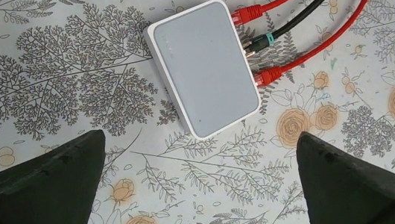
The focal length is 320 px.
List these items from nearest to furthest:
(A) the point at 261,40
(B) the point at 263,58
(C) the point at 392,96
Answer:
(A) the point at 261,40 → (B) the point at 263,58 → (C) the point at 392,96

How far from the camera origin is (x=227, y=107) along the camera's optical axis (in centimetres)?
27.4

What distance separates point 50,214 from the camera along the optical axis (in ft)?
0.32

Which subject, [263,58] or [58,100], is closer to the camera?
[58,100]

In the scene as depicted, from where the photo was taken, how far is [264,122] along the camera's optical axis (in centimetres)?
31.2

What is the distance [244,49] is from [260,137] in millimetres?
88

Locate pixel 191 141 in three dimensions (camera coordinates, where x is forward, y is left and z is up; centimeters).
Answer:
(29.1, 0.5, -2.7)

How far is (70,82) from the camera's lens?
0.25 meters

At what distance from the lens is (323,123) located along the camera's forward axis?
0.33 meters

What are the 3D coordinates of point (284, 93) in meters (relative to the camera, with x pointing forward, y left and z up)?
(0.315, -0.087, 0.018)

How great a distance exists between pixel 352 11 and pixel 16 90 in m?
0.33

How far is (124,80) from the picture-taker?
0.873ft

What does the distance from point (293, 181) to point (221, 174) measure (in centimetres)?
8.2

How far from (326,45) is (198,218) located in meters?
0.21

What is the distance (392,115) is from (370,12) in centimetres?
12.0

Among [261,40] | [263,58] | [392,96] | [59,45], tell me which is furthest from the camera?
[392,96]

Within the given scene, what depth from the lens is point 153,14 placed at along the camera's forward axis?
267 millimetres

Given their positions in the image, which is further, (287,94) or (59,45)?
(287,94)

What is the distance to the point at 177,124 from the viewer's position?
11.23 inches

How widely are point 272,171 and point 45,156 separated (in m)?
0.25

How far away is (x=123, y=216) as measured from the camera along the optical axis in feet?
0.92

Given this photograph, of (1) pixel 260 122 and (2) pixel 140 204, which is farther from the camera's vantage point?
(1) pixel 260 122

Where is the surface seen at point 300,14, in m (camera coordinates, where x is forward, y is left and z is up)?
(0.293, -0.096, 0.091)
